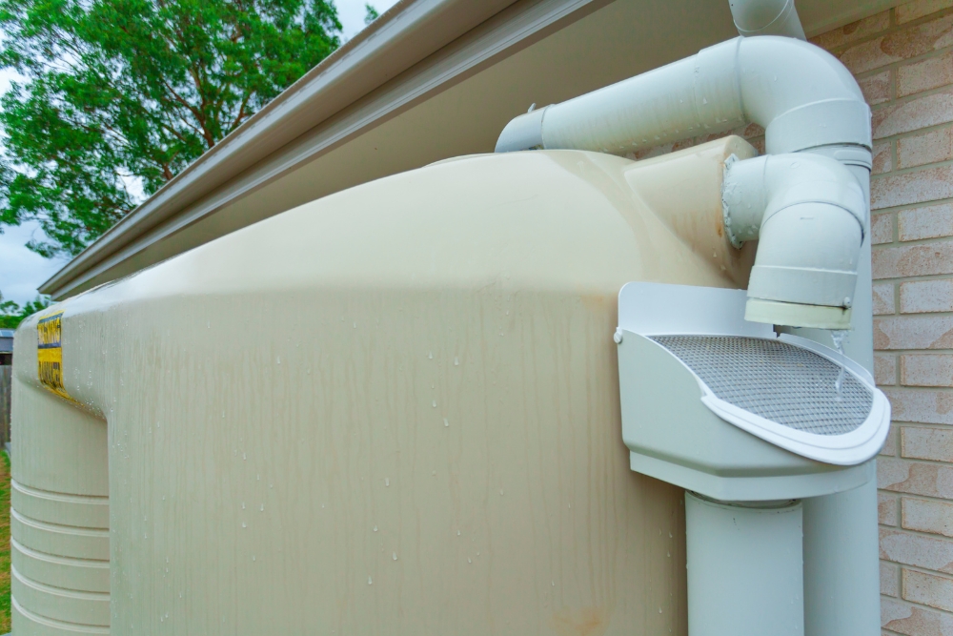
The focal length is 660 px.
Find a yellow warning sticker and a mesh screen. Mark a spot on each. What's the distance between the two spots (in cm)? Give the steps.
Yellow warning sticker: pixel (50, 353), depth: about 108.0 cm
Mesh screen: pixel (776, 381), depth: about 52.8 cm
Gap in the image plane: about 93.8 cm
Depth gap = 108.0 - 52.8 = 55.2 cm
Straight-line distance = sqrt(gap in the image plane^2 + depth gap^2) = sqrt(93.8^2 + 55.2^2) = 108.8 cm
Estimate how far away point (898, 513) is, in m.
0.833
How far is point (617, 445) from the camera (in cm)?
56.5
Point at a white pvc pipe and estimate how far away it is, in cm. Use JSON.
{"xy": [711, 102], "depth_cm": 67.6}
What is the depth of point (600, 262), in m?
0.583
